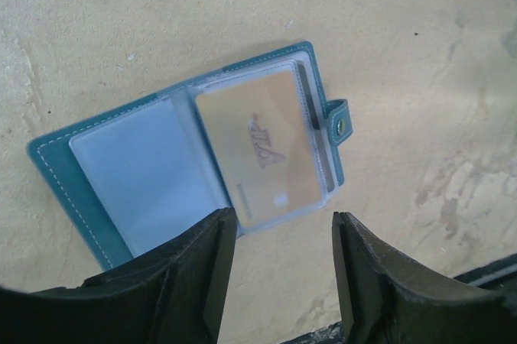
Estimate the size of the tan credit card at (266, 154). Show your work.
Actual size ≈ 8.5 cm
Opposite edges: (243, 83), (286, 213)
Size in pixels = √((286 − 243)² + (213 − 83)²) = 137 px
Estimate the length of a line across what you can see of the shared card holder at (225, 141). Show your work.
Actual size ≈ 15.5 cm
Opposite edges: (66, 209), (348, 112)
Size in pixels = √((348 − 66)² + (209 − 112)²) = 298 px
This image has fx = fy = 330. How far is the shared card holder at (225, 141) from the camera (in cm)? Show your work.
Distance from the camera = focal length × actual size / size in pixels = 330 × 15.5 / 298 = 17.2 cm
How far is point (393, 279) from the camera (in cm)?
7.3
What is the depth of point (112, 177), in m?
0.14
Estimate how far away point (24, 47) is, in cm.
14.5
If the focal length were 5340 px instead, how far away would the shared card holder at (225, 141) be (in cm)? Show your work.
Distance from the camera = focal length × actual size / size in pixels = 5340 × 15.5 / 298 = 277.8 cm
